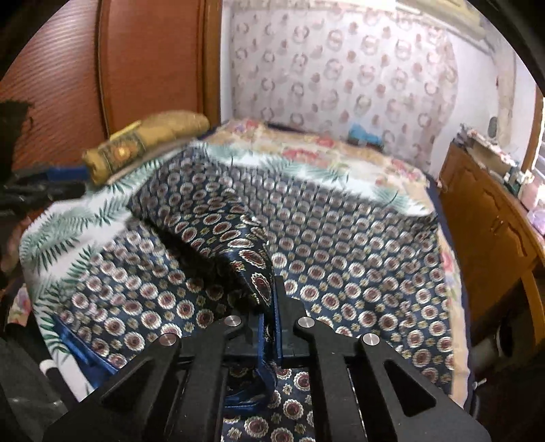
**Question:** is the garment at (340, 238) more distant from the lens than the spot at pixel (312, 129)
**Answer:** no

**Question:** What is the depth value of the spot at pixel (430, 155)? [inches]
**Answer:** Approximately 58.5in.

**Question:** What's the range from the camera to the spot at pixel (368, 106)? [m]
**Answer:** Around 1.546m.

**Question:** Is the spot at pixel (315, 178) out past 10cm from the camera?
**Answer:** yes

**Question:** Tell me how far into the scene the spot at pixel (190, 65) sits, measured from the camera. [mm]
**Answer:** About 953mm from the camera.

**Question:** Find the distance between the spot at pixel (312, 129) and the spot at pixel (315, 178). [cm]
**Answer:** Just about 185.2cm.

